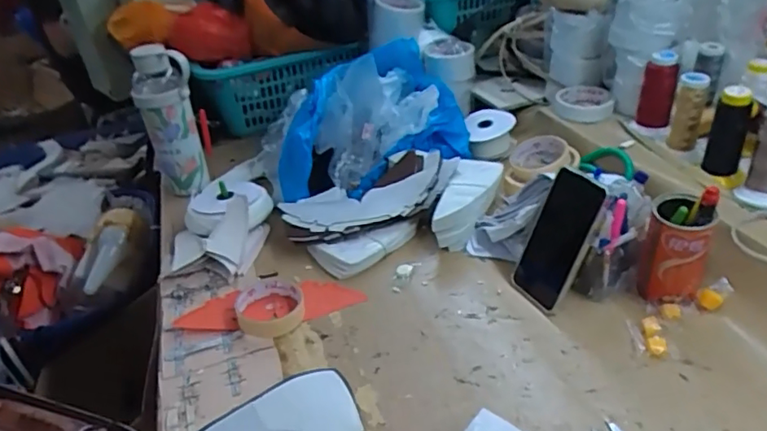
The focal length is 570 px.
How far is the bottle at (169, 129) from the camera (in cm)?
95.5
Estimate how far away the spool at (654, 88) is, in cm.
83.5
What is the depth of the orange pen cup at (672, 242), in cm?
63.9
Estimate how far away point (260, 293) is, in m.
0.701
